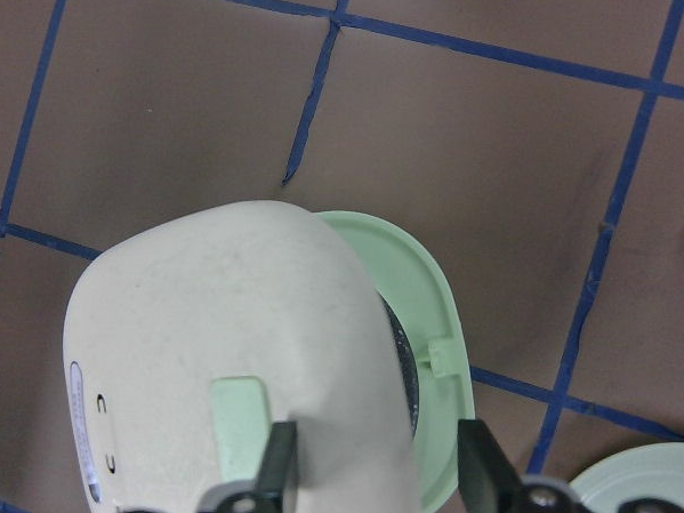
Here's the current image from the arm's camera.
> Would the spot at pixel 412,135 be farther from the viewpoint than the spot at pixel 115,288? Return a boolean.
true
> Distance of the spot at pixel 386,367 from the lens? A rough figure will do. Tell me briefly.
Somewhere near 153 mm.
> How far from the spot at pixel 115,238 is the spot at pixel 412,135? A rough figure will do. Tell me briefly.
Somewhere around 266 mm.
